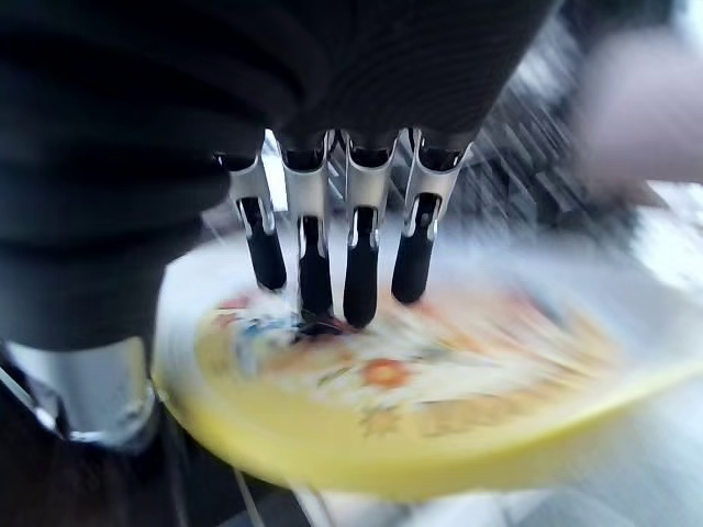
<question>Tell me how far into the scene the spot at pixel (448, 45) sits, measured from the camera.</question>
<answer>Approximately 61 millimeters</answer>
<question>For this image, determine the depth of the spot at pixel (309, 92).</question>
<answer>Approximately 65 millimeters</answer>
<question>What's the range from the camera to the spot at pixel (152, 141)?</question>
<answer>Approximately 54 millimeters</answer>
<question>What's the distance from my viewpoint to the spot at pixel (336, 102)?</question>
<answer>Approximately 70 millimeters</answer>
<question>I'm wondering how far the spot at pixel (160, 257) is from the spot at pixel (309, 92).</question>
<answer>Approximately 44 millimeters</answer>
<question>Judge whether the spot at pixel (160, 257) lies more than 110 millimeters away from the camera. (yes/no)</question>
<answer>No</answer>
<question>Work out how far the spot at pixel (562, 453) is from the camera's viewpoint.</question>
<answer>Approximately 124 millimeters</answer>
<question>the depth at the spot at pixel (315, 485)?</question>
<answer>Approximately 128 millimeters</answer>
